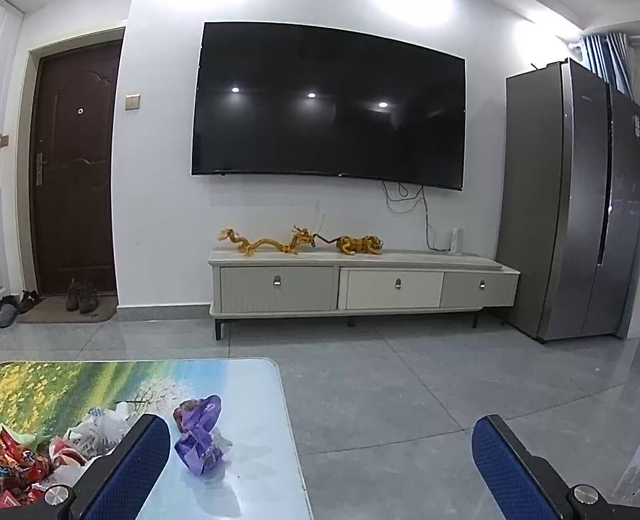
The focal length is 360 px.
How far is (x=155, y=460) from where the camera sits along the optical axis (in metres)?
0.087

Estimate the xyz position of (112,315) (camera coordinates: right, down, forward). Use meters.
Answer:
(-1.301, 0.304, 1.980)

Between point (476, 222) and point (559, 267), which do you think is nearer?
point (559, 267)

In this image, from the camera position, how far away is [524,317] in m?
2.006

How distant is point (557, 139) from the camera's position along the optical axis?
1.692m

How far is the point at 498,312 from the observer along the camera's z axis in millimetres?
2273

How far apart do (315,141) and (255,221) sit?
1.784 feet

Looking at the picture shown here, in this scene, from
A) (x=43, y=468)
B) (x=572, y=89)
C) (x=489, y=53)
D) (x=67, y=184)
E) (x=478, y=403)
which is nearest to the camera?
(x=43, y=468)

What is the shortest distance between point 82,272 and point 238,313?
5.122 feet

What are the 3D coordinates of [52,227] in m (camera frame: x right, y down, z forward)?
(-2.054, -0.340, 2.237)

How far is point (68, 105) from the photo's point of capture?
2.092 m

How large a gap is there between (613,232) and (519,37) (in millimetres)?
1545

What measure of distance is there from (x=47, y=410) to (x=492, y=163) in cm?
253.1

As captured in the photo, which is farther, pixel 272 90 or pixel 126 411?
pixel 272 90

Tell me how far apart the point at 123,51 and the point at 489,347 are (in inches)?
105.42

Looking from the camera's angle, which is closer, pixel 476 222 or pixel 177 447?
pixel 177 447

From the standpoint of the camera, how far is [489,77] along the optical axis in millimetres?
2042

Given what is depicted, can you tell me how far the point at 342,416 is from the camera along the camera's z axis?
1181 millimetres

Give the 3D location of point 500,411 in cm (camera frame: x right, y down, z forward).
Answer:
(71.9, 57.3, 120.5)

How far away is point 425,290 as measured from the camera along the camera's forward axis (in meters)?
1.942

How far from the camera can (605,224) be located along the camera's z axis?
1.761 metres

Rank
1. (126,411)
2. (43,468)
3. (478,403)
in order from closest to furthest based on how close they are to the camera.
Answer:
(43,468), (126,411), (478,403)

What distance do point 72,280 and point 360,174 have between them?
218.9cm
